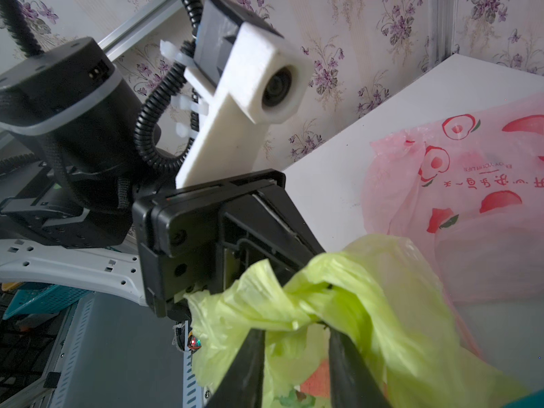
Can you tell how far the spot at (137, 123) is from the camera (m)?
0.137 m
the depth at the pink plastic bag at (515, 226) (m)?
0.292 m
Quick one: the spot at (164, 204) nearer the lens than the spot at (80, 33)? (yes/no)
Yes
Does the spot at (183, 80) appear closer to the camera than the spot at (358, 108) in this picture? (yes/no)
Yes
